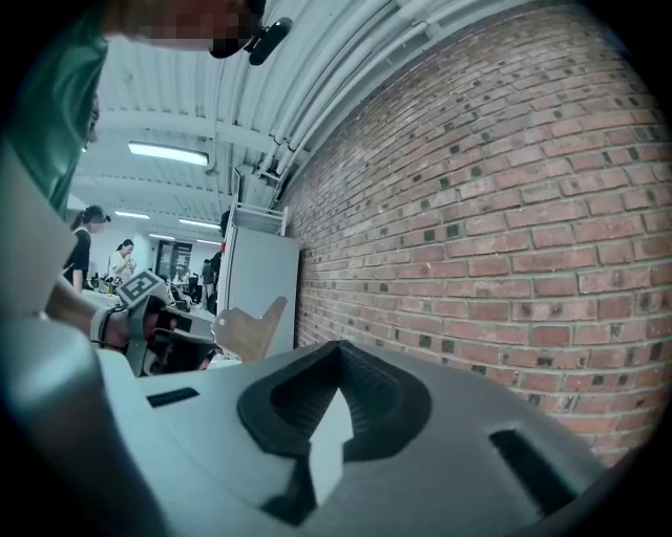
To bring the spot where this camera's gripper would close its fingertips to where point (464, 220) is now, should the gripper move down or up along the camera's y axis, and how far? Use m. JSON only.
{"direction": "up", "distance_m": 0.189}

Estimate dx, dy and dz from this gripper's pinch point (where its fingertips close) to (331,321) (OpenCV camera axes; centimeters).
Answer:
(-2.8, 27.3, 80.1)

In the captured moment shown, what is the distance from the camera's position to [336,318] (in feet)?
2.850

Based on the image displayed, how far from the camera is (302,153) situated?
168.4 centimetres

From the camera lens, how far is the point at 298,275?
138.9 centimetres

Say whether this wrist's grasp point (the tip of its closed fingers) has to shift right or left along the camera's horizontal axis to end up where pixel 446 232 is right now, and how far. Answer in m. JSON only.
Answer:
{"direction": "right", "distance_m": 0.351}

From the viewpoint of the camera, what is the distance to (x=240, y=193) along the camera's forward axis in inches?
93.77

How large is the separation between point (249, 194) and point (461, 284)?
117.12 inches

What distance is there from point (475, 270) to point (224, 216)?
1.948 meters

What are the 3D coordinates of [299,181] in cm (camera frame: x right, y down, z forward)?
(-45.1, -101.9, 175.7)

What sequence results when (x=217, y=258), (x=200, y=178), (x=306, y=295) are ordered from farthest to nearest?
(x=200, y=178)
(x=217, y=258)
(x=306, y=295)

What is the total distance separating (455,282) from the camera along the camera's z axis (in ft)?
1.329

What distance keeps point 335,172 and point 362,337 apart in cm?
108.3

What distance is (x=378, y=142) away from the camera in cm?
71.5

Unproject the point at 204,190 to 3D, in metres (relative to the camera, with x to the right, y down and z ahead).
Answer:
(-2.816, -1.614, 2.594)

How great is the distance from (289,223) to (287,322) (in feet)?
3.878

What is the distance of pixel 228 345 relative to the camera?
6.16 inches

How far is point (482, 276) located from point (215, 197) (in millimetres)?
4319

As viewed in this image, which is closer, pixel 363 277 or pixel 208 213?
pixel 363 277

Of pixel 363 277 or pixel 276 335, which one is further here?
pixel 276 335

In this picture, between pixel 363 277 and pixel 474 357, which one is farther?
pixel 363 277

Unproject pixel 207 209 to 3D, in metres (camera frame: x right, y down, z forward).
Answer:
(-3.398, -1.499, 3.349)

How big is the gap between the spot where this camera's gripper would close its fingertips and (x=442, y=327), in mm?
472

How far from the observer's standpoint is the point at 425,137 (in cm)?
49.0

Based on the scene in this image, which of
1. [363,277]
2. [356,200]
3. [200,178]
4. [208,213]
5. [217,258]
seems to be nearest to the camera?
[363,277]

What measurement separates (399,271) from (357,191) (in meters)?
0.520

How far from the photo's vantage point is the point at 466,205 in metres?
0.383
